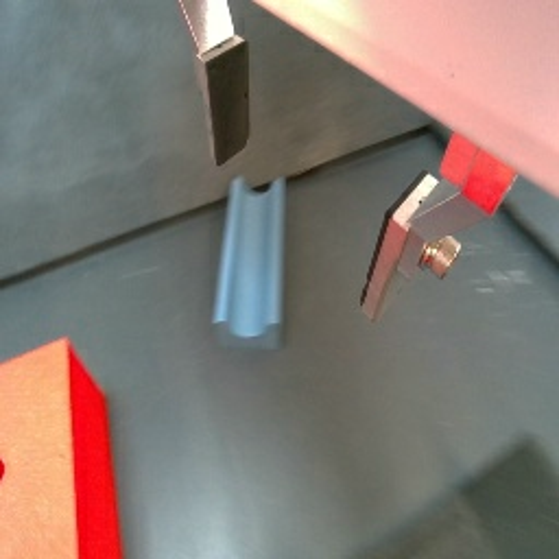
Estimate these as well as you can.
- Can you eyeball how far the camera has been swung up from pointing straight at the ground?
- Around 39 degrees.
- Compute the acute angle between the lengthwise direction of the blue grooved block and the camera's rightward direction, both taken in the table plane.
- Around 88 degrees.
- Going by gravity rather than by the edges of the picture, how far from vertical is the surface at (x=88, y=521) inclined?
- Around 0 degrees.
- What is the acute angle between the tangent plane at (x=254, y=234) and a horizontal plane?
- Around 13 degrees.
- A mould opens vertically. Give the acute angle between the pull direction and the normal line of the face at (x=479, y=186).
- Around 84 degrees.
